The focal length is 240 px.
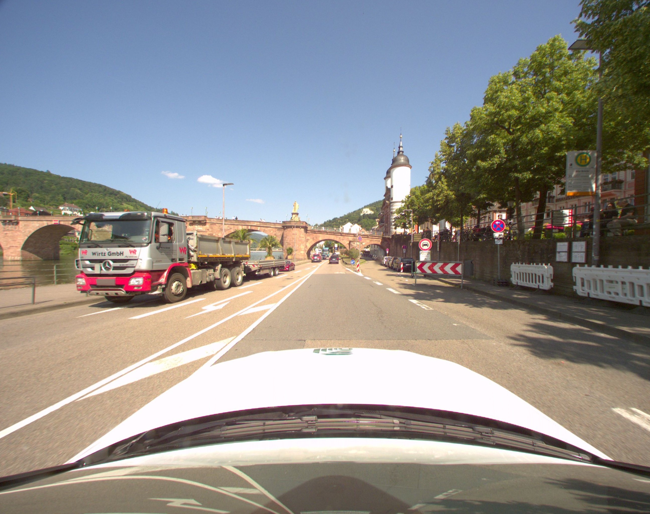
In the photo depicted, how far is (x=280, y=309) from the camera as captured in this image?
23.4 feet

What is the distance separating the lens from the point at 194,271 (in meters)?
9.72

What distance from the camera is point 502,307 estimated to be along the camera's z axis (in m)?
7.02

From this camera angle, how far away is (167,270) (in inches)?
324

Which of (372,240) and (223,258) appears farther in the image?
(372,240)

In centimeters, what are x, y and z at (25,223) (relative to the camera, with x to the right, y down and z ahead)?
(-8651, -886, 6933)

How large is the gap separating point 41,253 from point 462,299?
4468 inches

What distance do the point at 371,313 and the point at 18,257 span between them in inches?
4322

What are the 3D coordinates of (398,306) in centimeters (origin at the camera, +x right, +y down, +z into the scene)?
(204, 149, 721)

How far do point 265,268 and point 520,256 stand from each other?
48.3ft

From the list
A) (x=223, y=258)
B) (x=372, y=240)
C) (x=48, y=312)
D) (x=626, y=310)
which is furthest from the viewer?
(x=372, y=240)

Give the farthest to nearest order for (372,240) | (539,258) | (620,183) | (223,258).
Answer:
(372,240)
(620,183)
(223,258)
(539,258)

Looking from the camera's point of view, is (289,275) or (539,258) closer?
(539,258)

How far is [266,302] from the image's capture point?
8.34 m

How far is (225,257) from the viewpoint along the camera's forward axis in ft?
38.7

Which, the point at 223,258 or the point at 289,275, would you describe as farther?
the point at 289,275

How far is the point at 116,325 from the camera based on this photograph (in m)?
5.77

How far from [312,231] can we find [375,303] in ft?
192

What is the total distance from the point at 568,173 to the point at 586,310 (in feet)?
12.7

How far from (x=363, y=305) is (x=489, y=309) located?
3.56 metres

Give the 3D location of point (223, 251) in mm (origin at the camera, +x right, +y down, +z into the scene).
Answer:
(-5075, -179, 11623)

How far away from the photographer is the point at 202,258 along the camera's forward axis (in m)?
10.1

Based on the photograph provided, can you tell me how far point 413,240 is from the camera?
109 ft
